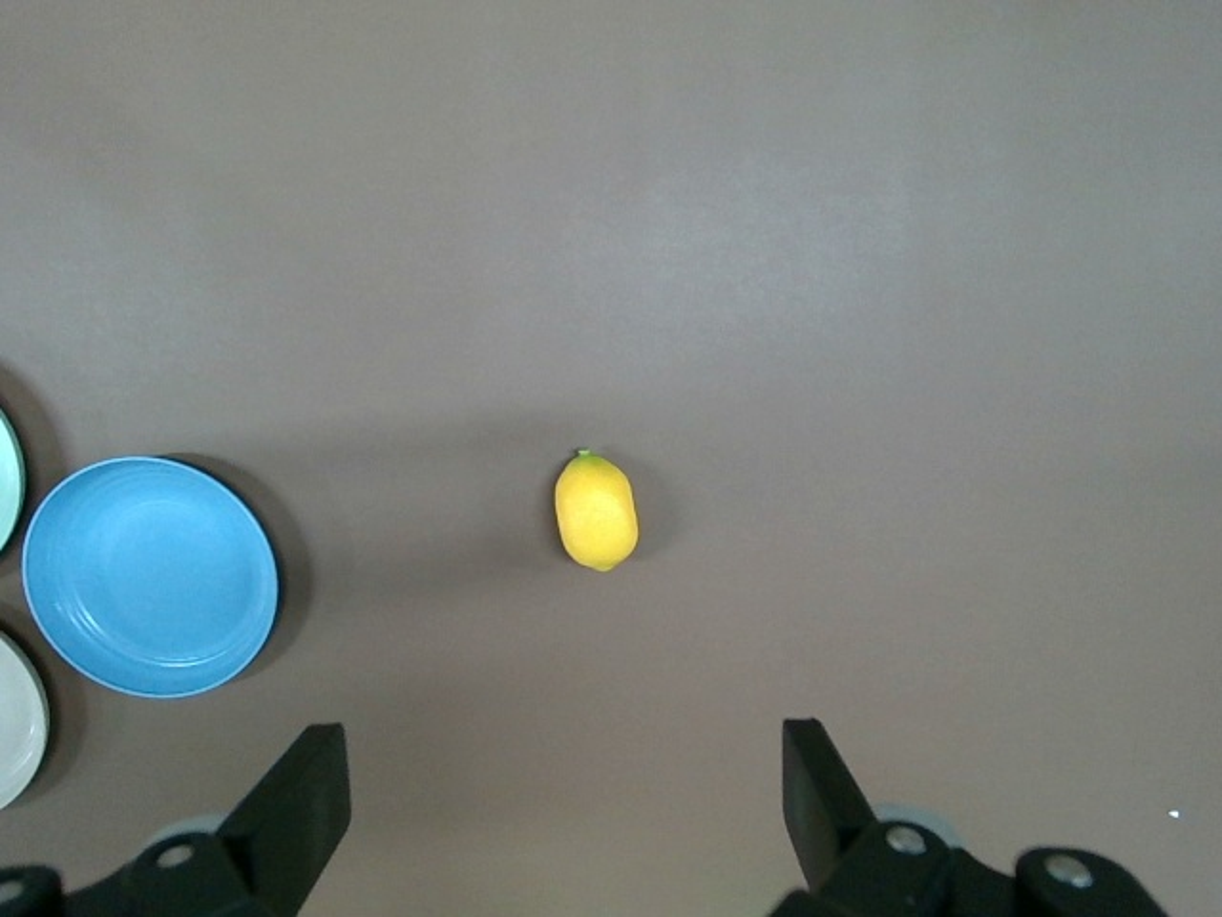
I need the width of the blue plate seen at 146,564. (Unit: inches)
Answer:
7.5
Can you estimate how long the lemon seen at 596,511 is in inches?
Answer:
3.3
how far the lemon seen at 596,511 from the blue plate seen at 146,564
(Unit: inches)
Answer:
14.6
Can you estimate how wide the lemon seen at 596,511 actually is in inches?
Answer:
2.3
